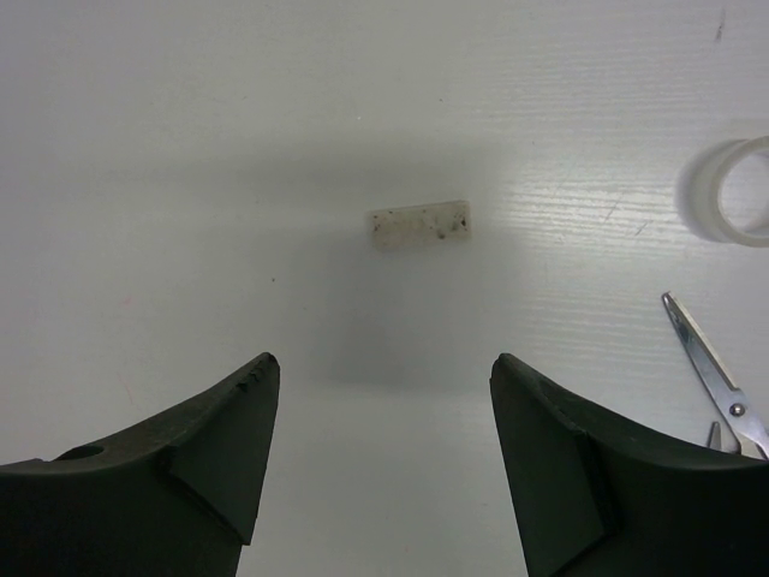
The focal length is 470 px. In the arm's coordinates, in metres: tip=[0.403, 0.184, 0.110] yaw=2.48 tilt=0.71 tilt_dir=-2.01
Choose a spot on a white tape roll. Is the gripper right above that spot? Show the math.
White tape roll: pixel (705, 204)
Going straight down, the gripper lands at: (427, 301)
Gap right in the picture ≈ 0.140 m
Gap up in the picture ≈ 0.052 m
Picture right, in the arm's axes = (cos(yaw), sin(yaw)) = (cos(2.48), sin(2.48)) = (-0.789, 0.614)
Picture up, in the arm's axes = (-sin(yaw), cos(yaw)) = (-0.614, -0.789)
Move = gap right * picture right + gap up * picture up = 0.140 * (-0.789, 0.614) + 0.052 * (-0.614, -0.789) = (-0.142, 0.045) m
Target = tip + move = (0.403, 0.184) + (-0.142, 0.045) = (0.261, 0.229) m
Length of the move = sqrt((-0.142)^2 + 0.045^2) = 0.149 m
Lined up (within 0.02 m)? 0.149 >= 0.02, so no
